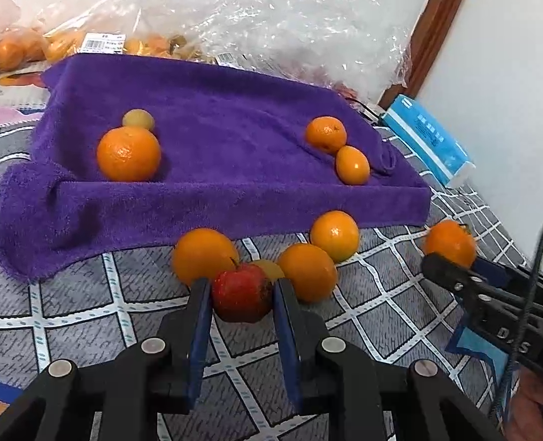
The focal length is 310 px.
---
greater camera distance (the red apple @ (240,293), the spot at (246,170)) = spot at (246,170)
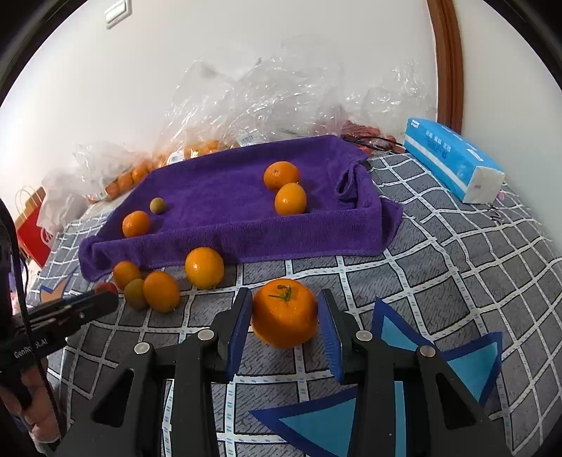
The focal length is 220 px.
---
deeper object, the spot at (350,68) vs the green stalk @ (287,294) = spot at (350,68)
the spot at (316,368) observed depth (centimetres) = 11
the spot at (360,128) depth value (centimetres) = 34
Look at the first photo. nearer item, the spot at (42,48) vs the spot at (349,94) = spot at (42,48)
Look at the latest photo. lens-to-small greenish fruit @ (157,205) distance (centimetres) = 26
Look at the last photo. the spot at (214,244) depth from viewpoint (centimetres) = 18
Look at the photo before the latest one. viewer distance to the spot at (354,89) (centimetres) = 50
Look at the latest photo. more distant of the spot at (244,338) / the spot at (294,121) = spot at (294,121)
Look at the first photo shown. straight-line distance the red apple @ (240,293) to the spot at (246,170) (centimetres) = 15
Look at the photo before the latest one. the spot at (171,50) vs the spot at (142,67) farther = spot at (171,50)
